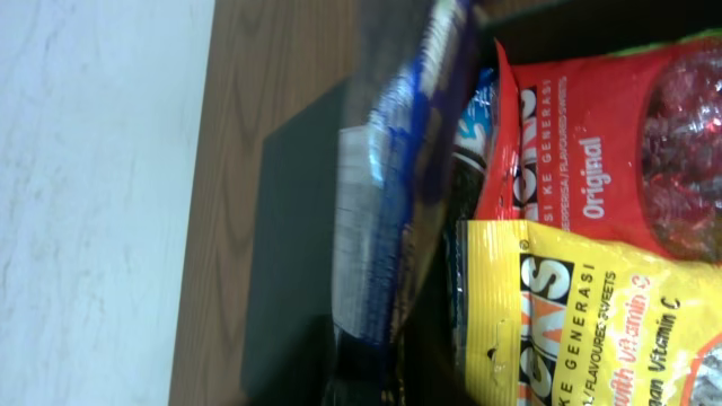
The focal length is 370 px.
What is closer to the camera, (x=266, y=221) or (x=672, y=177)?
(x=672, y=177)

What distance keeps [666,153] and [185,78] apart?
1.565ft

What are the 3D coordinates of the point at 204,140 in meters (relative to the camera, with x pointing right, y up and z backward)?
(-0.188, 0.076, -0.433)

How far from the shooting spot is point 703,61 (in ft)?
0.392

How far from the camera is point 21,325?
0.324 meters

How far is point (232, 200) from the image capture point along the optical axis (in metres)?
0.376

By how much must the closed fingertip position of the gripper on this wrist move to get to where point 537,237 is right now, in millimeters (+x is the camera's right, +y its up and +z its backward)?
(66, 21, -42)

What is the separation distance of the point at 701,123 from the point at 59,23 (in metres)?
0.515

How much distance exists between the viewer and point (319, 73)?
0.328 metres

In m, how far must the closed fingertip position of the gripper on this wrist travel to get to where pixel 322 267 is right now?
0.101

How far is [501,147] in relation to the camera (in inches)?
6.17

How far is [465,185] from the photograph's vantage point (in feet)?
0.539

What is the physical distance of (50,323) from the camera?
0.337 m

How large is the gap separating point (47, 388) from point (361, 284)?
0.410 meters

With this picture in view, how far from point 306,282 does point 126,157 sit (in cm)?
31.0

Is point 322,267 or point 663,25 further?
point 322,267

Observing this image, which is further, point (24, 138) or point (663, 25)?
point (24, 138)

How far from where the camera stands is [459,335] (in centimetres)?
14.8

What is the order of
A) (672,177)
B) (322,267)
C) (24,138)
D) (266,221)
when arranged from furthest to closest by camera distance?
(24,138) → (266,221) → (322,267) → (672,177)

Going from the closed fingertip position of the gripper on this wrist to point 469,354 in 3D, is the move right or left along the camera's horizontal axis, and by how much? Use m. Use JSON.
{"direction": "right", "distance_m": 0.044}

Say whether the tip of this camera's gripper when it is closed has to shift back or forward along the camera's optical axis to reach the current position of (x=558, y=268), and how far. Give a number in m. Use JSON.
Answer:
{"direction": "forward", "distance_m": 0.034}

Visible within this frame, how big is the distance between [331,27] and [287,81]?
66mm

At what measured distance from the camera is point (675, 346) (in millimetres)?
111

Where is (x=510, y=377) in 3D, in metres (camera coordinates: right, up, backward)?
(0.056, -0.066, -0.140)

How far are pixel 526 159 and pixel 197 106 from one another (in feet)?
1.371

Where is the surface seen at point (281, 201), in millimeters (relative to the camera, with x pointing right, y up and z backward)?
(-57, 2, -254)

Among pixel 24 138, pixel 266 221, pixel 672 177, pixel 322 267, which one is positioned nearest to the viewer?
pixel 672 177
